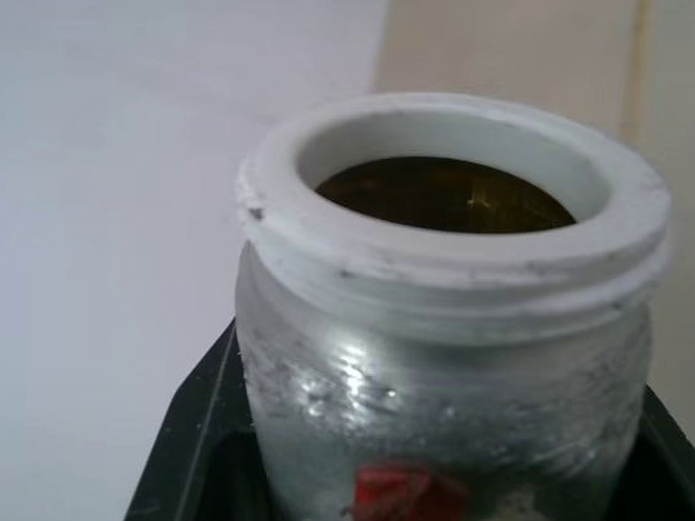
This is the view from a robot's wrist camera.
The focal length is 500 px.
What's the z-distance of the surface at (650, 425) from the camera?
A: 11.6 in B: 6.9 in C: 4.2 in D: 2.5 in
D
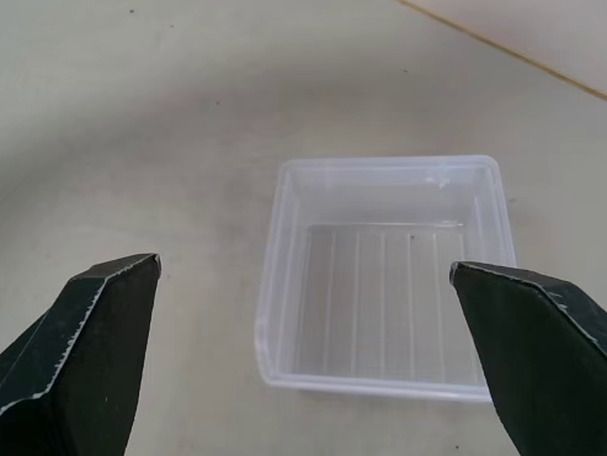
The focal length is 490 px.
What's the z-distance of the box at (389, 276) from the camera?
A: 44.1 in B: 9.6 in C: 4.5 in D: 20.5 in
B
